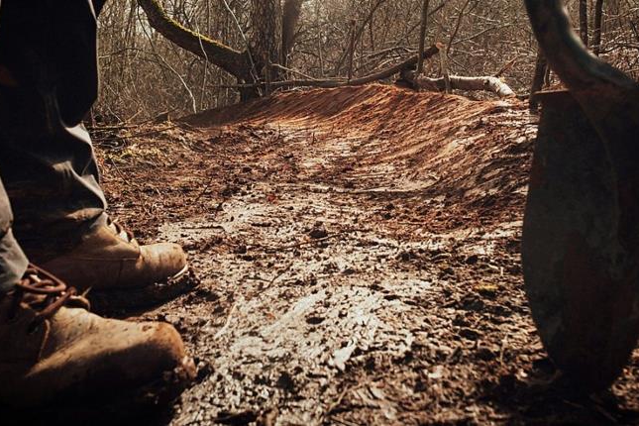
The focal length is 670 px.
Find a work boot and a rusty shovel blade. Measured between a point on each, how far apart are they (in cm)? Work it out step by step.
Work boot: pixel (49, 353), depth ≈ 62.4 cm
Rusty shovel blade: pixel (601, 220), depth ≈ 57.2 cm
Gap in the image plane ≈ 50.8 cm
Depth gap = 62.4 − 57.2 = 5.2 cm
Total distance = √(gap in the image plane² + depth gap²) = √(50.8² + 5.2²) = 51.1 cm
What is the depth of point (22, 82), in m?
0.778
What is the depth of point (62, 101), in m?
0.823
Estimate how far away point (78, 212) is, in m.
0.820
